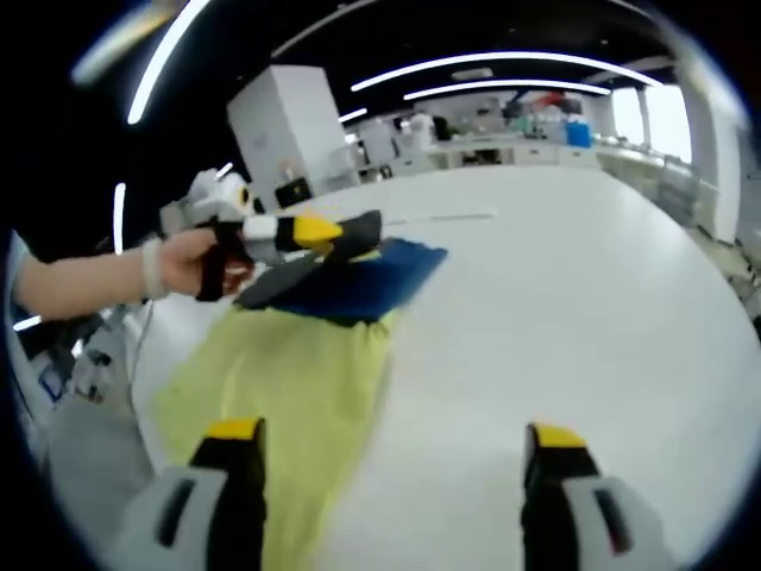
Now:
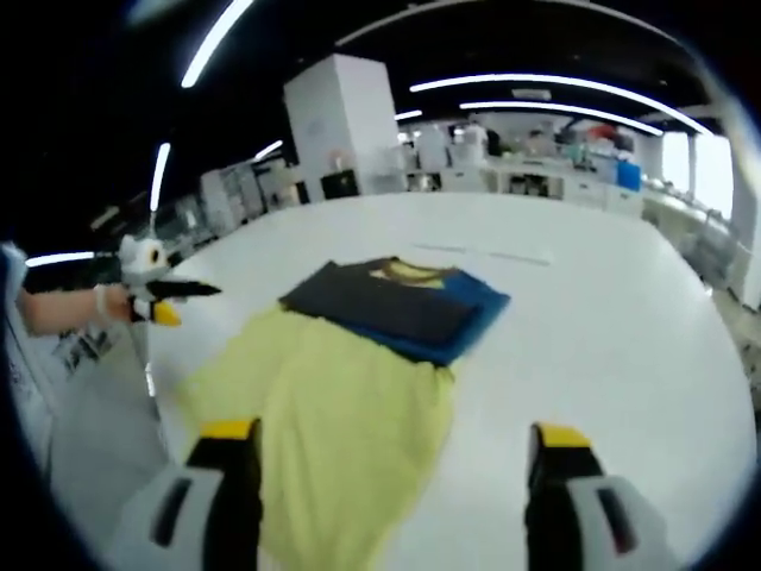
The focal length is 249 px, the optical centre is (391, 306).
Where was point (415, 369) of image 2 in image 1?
[350, 332]
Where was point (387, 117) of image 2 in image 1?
[331, 120]
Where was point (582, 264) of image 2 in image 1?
[526, 211]
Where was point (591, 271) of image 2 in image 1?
[536, 216]
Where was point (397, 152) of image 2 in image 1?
[345, 152]
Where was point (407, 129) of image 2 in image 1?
[354, 129]
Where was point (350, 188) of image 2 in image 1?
[303, 195]
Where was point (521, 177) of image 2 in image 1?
[473, 156]
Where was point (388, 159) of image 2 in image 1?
[337, 161]
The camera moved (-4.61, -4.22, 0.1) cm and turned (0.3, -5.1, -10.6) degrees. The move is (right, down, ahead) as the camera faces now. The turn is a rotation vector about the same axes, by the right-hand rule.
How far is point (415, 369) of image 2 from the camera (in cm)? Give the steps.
Same point in image 1: (350, 332)
Lens distortion: small
Without the rotation = (350, 332) rotated by (-0.3, 5.1, 10.6) degrees = (368, 327)
Shift in x = 368 - 415 = -47 px
Pixels from centre = 368 - 391 = -23 px
Depth = (focal length * move right - pixels from centre * move ahead) / shift = (249 * (-4.61) - (-23) * 0.1) / (-47) = (-1147.89 - (-2.3)) / (-47) = -1145.59 / (-47) = 24.4 cm
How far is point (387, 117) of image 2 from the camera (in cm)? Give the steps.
Same point in image 1: (331, 120)
Lens distortion: too large to triangulate
Depth by eye ~ 261.4 cm
